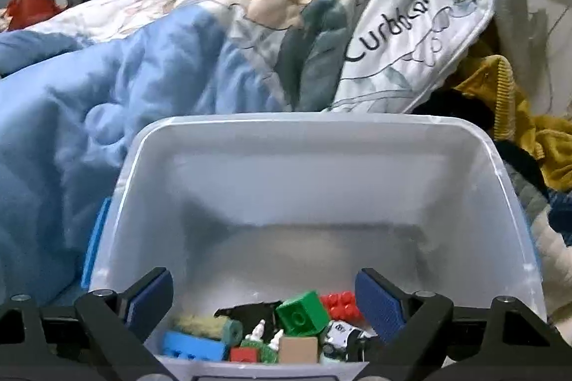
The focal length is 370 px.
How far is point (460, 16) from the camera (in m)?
0.366
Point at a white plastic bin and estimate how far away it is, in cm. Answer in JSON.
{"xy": [313, 130], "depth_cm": 26.6}
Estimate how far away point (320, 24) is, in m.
0.367
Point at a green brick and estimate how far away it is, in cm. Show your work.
Position in the image: (299, 313)
Edge pixels: (279, 326), (326, 309)
Size in the image = √((326 − 279)² + (326 − 309)²) = 50 px
True size ≈ 4.0 cm
Depth = focal length × true size / size in the image = 370 × 4.0 / 50 = 29.6 cm
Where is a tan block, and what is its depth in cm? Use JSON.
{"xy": [298, 349], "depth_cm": 25.9}
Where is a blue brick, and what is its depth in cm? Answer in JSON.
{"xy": [191, 345], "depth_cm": 25.5}
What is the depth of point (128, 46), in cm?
32.5
